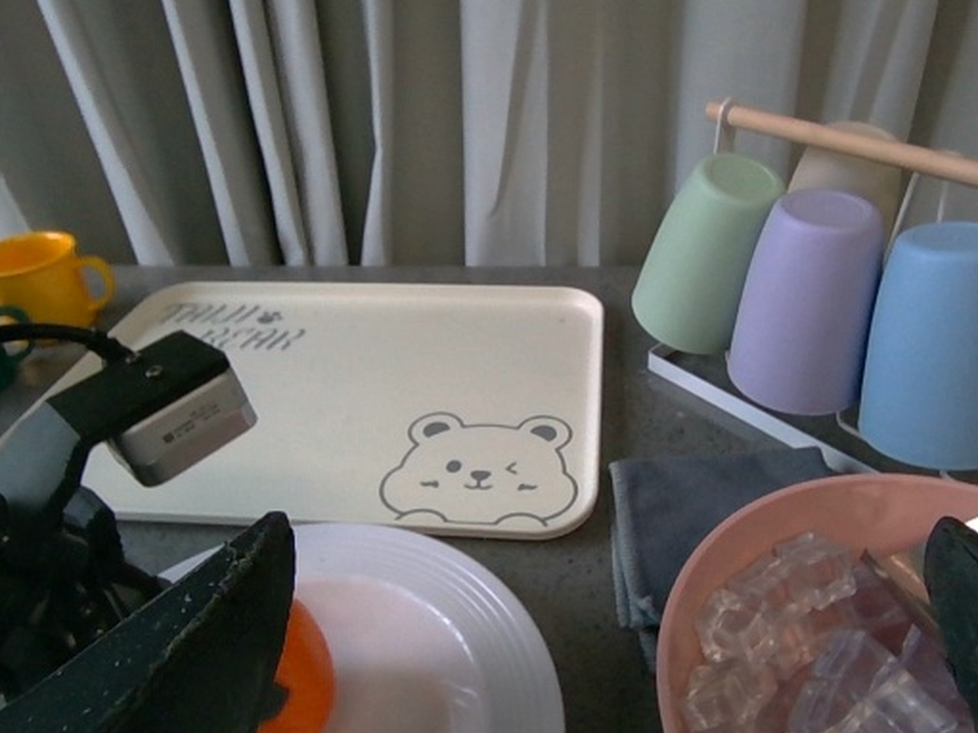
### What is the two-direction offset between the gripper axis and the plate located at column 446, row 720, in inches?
Left by 2 inches, down by 8 inches

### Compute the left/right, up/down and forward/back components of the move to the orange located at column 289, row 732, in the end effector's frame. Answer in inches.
Left by 4 inches, down by 7 inches, forward by 4 inches

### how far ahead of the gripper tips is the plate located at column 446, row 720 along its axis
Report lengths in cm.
12 centimeters

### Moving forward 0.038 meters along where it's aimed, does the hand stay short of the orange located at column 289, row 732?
Yep

